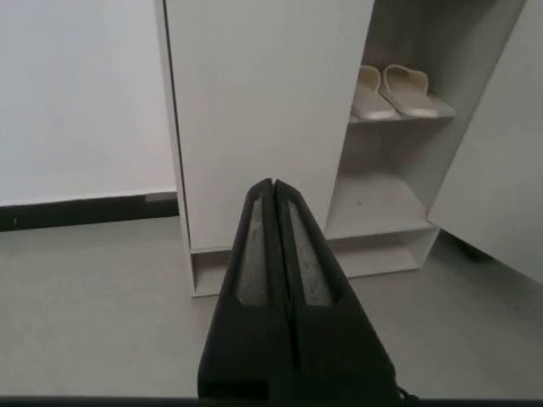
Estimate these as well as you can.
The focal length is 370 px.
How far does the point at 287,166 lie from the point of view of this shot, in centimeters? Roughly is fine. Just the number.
55
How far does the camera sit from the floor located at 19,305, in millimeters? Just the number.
677
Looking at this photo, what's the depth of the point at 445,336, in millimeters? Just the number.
720
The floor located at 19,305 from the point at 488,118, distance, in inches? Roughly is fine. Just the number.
35
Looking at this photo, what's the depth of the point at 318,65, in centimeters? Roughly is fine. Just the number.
46
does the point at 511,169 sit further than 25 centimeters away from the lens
yep
